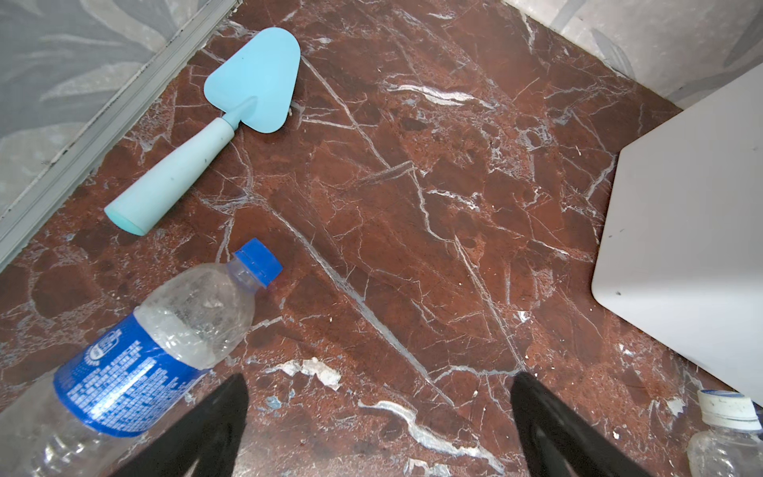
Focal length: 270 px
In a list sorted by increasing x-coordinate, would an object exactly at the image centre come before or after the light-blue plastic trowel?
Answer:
After
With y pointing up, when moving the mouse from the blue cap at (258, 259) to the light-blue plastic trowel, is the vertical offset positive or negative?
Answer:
Positive
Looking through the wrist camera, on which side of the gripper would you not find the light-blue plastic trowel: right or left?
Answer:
Right
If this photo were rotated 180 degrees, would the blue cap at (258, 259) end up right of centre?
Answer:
Yes
